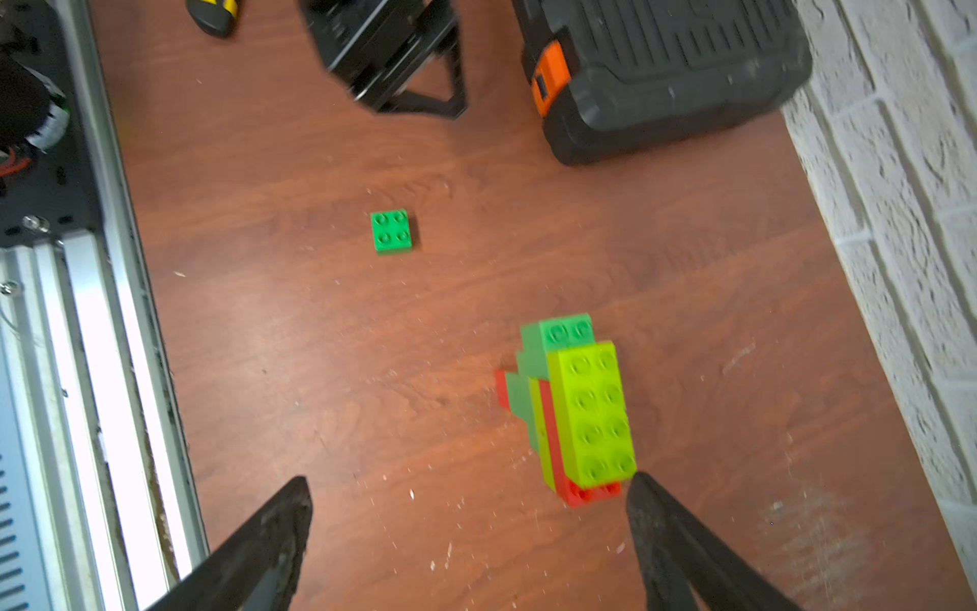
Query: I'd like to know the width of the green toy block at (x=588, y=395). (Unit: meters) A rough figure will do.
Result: 0.04 meters
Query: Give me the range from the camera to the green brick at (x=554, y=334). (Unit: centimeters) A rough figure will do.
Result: 20 centimeters
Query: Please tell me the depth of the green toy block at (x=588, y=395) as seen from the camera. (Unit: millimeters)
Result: 176 millimeters
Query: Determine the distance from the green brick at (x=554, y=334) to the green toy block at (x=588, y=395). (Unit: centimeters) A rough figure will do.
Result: 4 centimeters
